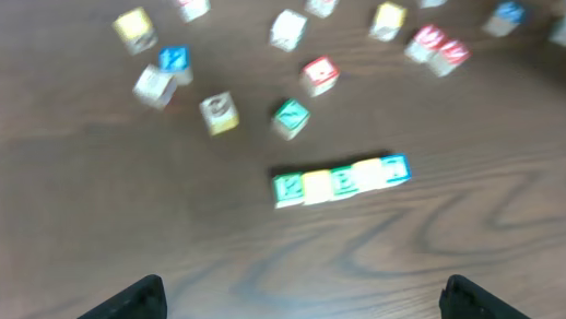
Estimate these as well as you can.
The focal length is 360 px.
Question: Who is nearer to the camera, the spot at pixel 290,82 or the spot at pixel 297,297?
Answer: The spot at pixel 297,297.

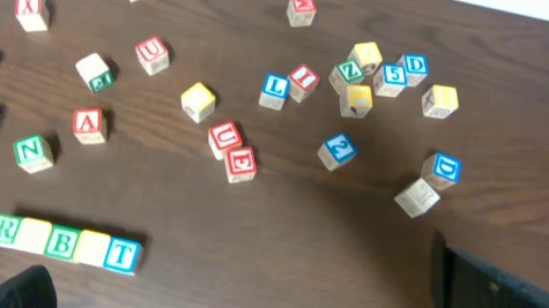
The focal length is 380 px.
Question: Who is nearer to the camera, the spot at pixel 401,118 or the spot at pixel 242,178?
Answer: The spot at pixel 242,178.

